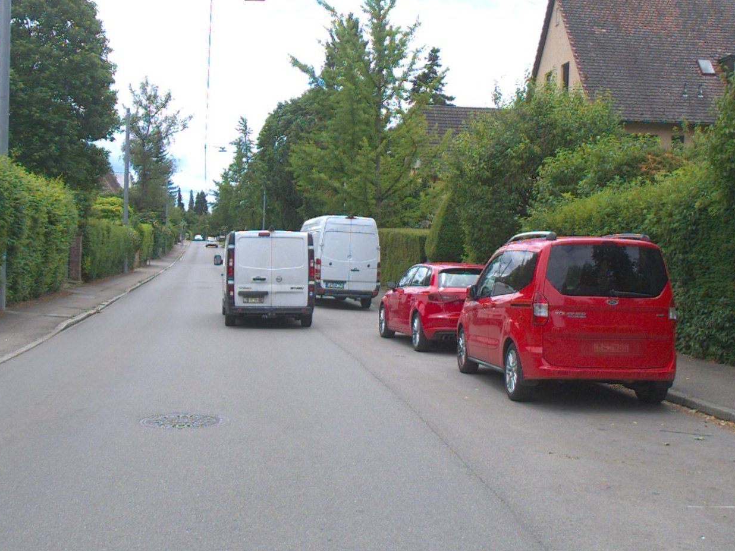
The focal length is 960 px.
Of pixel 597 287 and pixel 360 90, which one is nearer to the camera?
pixel 597 287

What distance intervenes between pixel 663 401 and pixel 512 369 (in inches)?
62.5

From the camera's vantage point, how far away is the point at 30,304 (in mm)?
23898

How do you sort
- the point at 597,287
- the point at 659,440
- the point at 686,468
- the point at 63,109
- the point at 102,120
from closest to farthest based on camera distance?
the point at 686,468
the point at 659,440
the point at 597,287
the point at 102,120
the point at 63,109

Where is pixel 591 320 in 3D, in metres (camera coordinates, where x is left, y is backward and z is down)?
(-2.27, -9.84, 0.43)

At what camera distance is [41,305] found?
23428 mm

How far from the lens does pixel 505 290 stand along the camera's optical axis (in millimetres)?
10758

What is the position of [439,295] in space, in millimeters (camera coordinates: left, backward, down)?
(-1147, -15366, 303)

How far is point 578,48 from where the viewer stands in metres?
35.1

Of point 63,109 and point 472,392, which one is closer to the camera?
point 472,392

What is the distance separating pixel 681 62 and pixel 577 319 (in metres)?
27.2

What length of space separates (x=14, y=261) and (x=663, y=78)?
23493 mm

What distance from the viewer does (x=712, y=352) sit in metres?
13.6

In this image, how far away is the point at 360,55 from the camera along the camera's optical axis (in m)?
47.2

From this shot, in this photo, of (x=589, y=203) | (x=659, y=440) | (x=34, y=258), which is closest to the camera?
(x=659, y=440)

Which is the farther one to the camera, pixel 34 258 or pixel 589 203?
pixel 34 258

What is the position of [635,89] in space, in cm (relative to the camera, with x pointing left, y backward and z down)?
(-942, -3401, -625)

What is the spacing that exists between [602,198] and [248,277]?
275 inches

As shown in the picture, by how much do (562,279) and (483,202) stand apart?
1633cm

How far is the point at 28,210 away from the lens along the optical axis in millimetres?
21325

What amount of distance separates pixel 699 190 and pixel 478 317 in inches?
148

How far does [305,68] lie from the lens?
47.9 metres

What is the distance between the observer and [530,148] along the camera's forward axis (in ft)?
80.5
